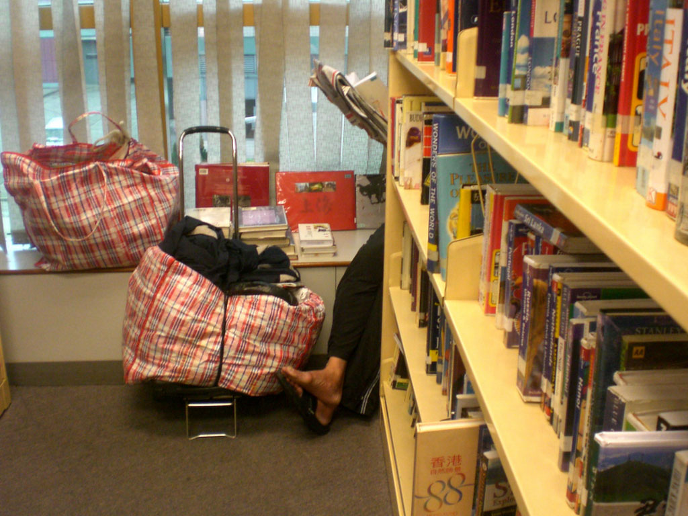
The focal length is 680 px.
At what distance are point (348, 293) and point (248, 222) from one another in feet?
1.62

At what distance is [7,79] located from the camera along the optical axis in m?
2.71

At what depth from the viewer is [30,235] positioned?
2.37 m

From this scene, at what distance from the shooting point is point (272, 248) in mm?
2377

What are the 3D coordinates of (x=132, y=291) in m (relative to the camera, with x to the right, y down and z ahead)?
(-0.68, 0.11, 2.21)

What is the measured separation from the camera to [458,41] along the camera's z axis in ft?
3.66

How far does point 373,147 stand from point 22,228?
58.6 inches

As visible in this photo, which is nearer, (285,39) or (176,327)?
(176,327)

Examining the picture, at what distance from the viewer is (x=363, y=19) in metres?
2.71

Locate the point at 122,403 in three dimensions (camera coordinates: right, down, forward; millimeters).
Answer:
(-790, 519, 2438)

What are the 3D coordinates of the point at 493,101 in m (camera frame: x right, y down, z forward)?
(0.24, -0.25, 1.09)

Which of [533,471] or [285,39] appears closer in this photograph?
[533,471]

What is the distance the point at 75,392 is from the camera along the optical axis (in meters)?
2.52

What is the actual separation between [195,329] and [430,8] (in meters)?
1.16

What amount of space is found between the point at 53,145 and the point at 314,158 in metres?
1.01

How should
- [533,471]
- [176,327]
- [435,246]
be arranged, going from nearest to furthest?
[533,471] < [435,246] < [176,327]

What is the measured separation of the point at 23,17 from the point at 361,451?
2080 mm

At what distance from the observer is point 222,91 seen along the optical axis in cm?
276

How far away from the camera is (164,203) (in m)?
2.39

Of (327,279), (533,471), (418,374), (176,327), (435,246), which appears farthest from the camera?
(327,279)

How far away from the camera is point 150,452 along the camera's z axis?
7.08 feet

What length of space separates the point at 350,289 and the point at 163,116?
1126 millimetres

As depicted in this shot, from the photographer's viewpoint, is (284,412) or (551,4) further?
(284,412)
